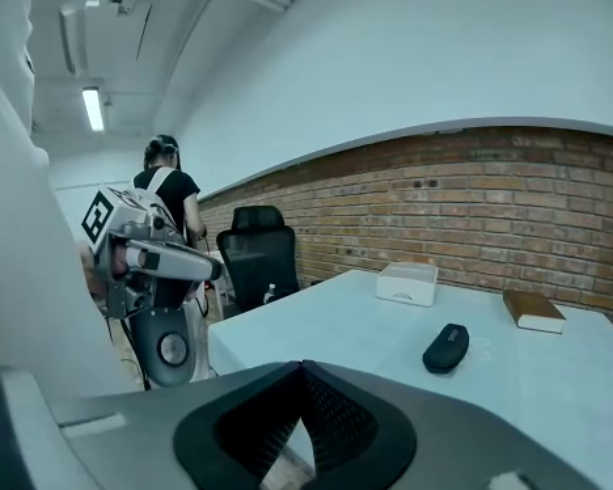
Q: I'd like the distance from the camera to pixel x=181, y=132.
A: 307.3 centimetres, roughly.
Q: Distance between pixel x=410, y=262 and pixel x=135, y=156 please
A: Approximately 483.3 centimetres.
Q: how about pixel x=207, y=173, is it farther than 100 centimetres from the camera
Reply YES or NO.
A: YES
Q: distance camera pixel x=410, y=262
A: Depth: 87.2 centimetres.
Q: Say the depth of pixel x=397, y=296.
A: That's 63.4 centimetres.
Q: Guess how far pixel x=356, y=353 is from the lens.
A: About 39.7 centimetres from the camera.
